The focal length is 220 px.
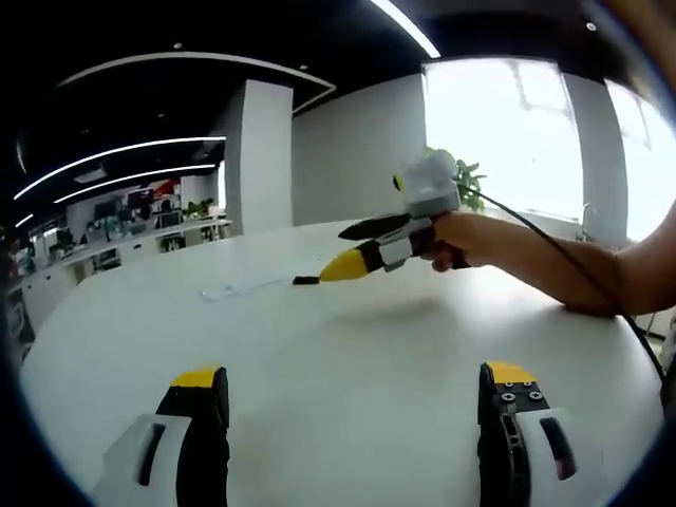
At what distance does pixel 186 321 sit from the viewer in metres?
0.220

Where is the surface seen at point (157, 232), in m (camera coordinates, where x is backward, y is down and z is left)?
(-1.597, -0.318, 1.889)

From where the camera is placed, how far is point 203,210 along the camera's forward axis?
4059 millimetres

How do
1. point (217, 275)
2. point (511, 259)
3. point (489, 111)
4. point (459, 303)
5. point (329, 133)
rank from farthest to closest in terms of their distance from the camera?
1. point (329, 133)
2. point (489, 111)
3. point (217, 275)
4. point (459, 303)
5. point (511, 259)

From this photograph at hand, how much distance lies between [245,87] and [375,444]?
117.77 inches

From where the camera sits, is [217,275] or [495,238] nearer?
[495,238]

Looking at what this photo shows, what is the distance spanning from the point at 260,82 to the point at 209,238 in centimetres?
271.0

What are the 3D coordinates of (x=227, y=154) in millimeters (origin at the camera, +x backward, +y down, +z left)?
(-2277, -1396, 1528)

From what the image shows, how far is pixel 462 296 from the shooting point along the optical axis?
290 mm

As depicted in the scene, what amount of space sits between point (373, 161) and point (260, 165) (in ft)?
4.433

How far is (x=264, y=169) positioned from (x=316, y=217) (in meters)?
1.211

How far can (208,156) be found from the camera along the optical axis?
456.0 cm

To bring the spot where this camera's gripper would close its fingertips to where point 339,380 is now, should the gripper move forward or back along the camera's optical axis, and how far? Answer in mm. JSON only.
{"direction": "forward", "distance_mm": 32}

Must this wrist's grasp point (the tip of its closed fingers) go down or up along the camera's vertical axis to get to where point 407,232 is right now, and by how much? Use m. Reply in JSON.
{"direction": "up", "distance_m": 0.084}

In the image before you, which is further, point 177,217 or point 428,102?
point 177,217

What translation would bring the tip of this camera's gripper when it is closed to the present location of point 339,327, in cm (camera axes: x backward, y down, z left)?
(-10.4, 1.6, 0.6)

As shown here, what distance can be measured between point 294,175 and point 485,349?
12.313ft

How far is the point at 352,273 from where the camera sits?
0.229 meters

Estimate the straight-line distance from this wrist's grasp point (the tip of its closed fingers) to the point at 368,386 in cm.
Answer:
5.1

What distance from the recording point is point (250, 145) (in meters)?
2.089

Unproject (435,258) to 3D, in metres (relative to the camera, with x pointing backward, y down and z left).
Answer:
(-0.266, -0.008, -0.110)

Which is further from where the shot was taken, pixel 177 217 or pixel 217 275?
pixel 177 217

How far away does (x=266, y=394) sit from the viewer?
0.451 ft

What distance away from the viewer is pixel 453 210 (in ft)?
0.784

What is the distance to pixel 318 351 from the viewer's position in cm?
19.1

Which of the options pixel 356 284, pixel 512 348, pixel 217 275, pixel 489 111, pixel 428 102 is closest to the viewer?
pixel 512 348

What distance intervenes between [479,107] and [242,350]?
8.772 ft
